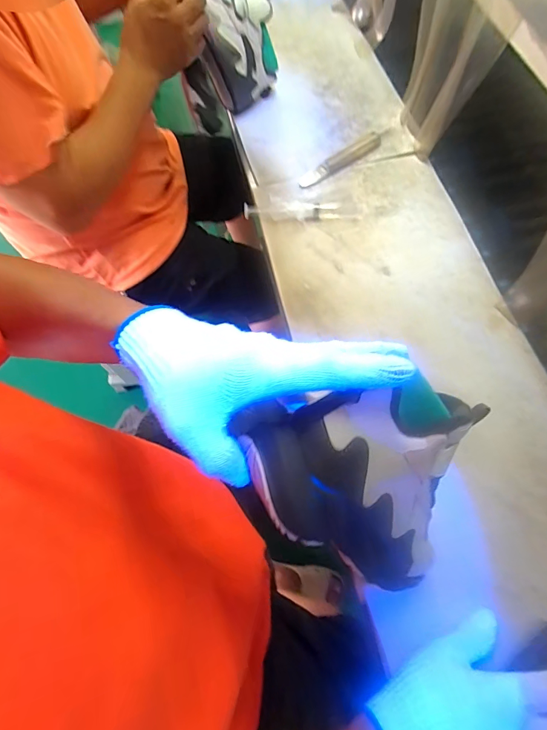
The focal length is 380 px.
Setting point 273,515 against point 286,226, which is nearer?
point 273,515

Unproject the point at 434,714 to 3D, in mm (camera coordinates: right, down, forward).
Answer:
(133, 290, 314)

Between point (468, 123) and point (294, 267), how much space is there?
1.575 ft

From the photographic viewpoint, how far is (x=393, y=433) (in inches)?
10.05

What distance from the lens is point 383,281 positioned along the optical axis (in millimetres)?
550

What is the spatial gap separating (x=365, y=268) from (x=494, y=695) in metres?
0.485

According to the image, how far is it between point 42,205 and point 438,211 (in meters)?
0.566

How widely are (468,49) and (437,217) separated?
20.5cm

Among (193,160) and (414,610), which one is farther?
(193,160)

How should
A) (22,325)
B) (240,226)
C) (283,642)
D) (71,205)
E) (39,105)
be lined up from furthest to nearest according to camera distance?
(240,226), (283,642), (71,205), (39,105), (22,325)

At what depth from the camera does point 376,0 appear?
75.8 centimetres

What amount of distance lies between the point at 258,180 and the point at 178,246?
247 mm

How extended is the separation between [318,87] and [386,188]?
27.2 cm

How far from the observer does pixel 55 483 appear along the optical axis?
10.17 inches

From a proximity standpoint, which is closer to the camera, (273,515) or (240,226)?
(273,515)

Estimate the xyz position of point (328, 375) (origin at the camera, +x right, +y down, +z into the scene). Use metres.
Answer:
(0.034, 0.007, 0.235)

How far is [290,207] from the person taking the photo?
0.576 meters

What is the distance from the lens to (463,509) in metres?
0.432

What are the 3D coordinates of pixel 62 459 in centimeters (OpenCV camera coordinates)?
(-15.4, 6.9, 27.6)

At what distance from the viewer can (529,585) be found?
1.291ft

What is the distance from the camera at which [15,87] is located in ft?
1.333

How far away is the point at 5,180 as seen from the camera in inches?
17.49

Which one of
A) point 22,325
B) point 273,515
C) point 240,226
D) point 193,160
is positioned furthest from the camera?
point 240,226
